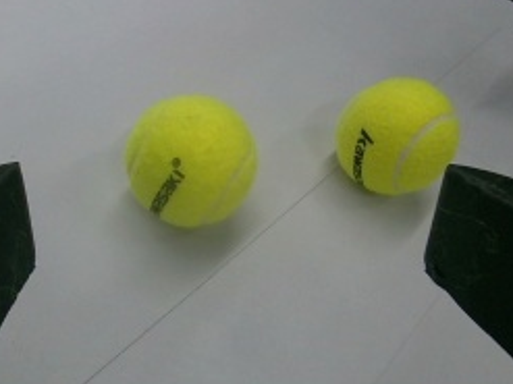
The real-world width of the tennis ball near x=190, y=150 is close to 6 centimetres.
The camera sees the tennis ball near x=190, y=150 at a depth of 20 centimetres.
